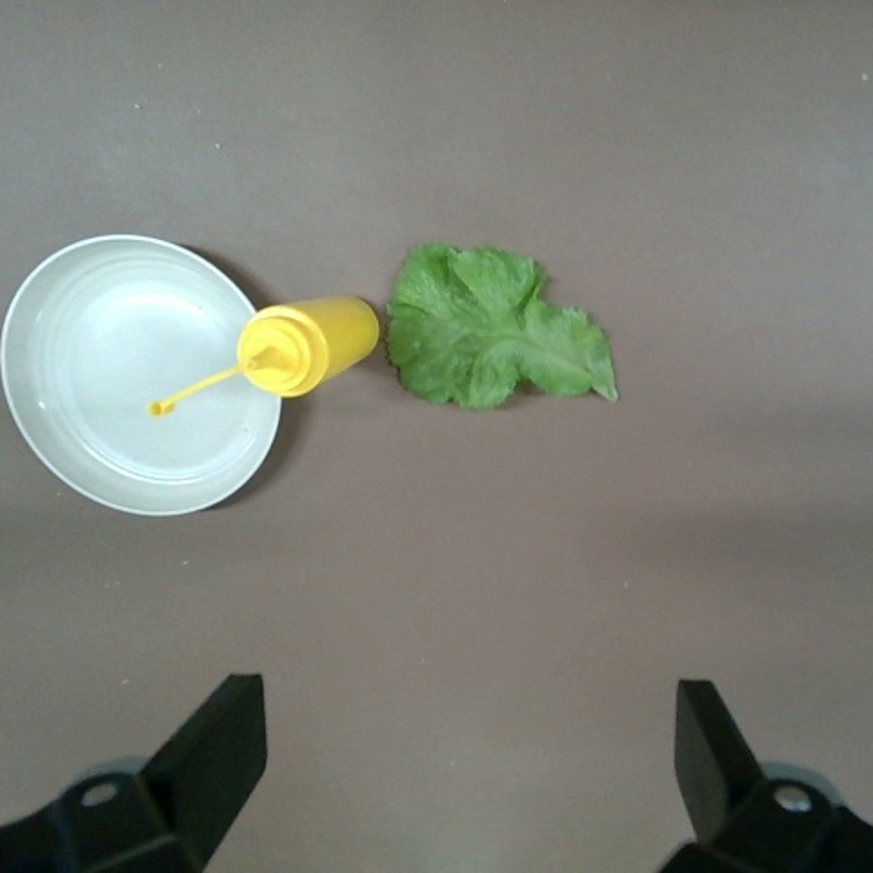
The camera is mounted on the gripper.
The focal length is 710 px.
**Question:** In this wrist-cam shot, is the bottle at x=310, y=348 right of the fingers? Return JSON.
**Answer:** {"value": false}

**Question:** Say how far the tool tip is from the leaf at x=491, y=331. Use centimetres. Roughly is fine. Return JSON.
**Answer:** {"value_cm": 35}

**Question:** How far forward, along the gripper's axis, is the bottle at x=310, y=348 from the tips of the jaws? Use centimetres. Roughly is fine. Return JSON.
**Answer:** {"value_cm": 21}

